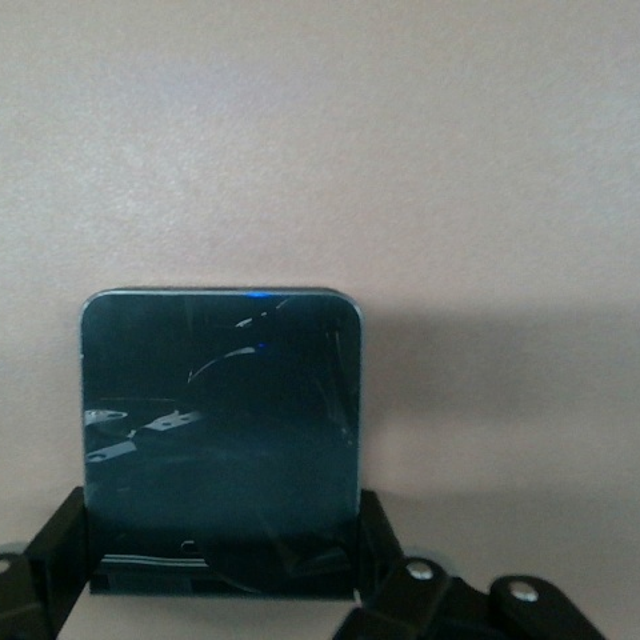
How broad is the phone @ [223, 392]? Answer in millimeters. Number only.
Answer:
72
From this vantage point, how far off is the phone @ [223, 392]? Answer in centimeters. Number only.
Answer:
13.3
